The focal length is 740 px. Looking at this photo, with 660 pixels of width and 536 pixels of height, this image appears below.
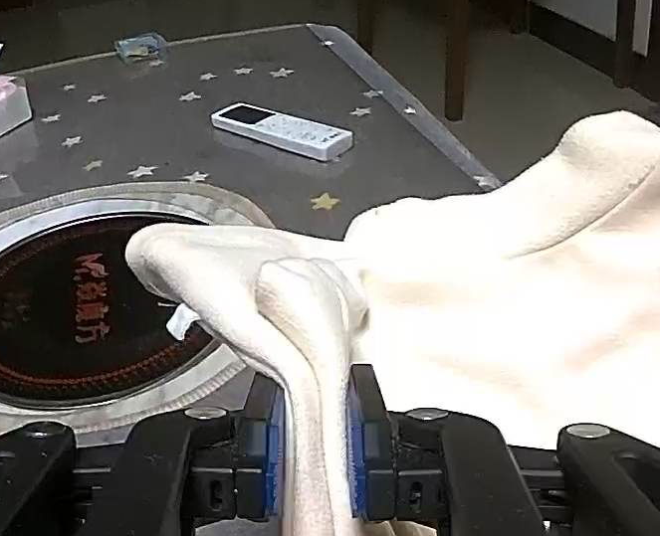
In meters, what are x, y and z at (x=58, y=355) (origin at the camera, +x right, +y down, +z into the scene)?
(-0.187, 0.063, 0.487)

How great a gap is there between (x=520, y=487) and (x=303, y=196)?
570 mm

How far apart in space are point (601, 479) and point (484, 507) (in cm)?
1.6

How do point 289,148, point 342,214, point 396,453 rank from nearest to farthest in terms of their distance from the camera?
point 396,453, point 342,214, point 289,148

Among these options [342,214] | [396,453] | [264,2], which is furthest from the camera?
[264,2]

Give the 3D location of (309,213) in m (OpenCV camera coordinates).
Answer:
(-0.018, -0.046, 0.622)

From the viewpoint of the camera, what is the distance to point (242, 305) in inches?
6.32

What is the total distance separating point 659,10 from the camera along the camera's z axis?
2.264 metres

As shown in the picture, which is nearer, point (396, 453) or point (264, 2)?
point (396, 453)

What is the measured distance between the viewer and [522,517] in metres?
0.077

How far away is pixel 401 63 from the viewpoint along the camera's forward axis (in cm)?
285.5

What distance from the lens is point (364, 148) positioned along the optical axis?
71.4 cm

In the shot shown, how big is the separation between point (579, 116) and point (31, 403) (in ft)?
7.484

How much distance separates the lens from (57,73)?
3.197 ft

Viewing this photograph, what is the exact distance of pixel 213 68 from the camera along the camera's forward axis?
0.942 m

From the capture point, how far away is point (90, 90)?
0.899m

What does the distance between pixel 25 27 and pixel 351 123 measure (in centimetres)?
372.7

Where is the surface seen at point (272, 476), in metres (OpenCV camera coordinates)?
(-0.008, 0.031, 0.107)

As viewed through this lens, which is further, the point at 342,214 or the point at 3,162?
the point at 3,162

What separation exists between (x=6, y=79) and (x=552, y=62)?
2474 millimetres

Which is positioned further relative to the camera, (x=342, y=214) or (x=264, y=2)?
(x=264, y=2)

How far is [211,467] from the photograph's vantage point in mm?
101

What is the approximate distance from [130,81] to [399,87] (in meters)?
0.351
